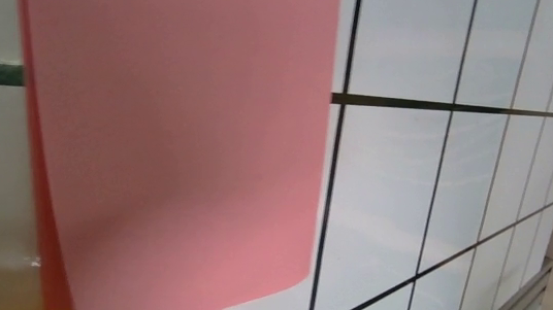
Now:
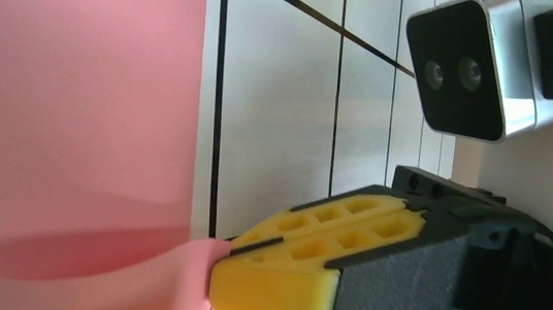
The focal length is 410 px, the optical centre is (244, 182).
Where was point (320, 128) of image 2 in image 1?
[458, 5]
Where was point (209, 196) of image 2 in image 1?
[348, 43]
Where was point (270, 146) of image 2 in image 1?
[409, 10]
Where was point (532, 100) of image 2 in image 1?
out of view
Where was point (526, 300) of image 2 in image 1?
out of view
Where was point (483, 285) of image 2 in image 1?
out of view
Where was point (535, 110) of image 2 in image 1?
out of view
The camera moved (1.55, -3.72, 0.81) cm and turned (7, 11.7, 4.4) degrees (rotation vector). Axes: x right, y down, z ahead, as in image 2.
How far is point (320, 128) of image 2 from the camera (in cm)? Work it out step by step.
Same point in image 1: (458, 5)
Lens distortion: small
Without the rotation = (458, 5) rotated by (-7, -11.7, -4.4) degrees = (344, 61)
Parallax in y = 61 − 128 = -67 px
Pixels from centre = 61 − 182 = -121 px
Depth = (focal length × move down − pixels from centre × move ahead) / parallax = (410 × (-3.72) − (-121) × 0.81) / (-67) = (-1525.2 − (-98.01)) / (-67) = -1427.19 / (-67) = 21.3 cm
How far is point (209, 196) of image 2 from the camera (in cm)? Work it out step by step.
Same point in image 1: (348, 43)
Lens distortion: small
Without the rotation = (348, 43) rotated by (-7, -11.7, -4.4) degrees = (252, 96)
Parallax in y = 96 − 196 = -100 px
Pixels from centre = 96 − 182 = -86 px
Depth = (focal length × move down − pixels from centre × move ahead) / parallax = (410 × (-3.72) − (-86) × 0.81) / (-100) = (-1525.2 − (-69.66)) / (-100) = -1455.54 / (-100) = 14.6 cm
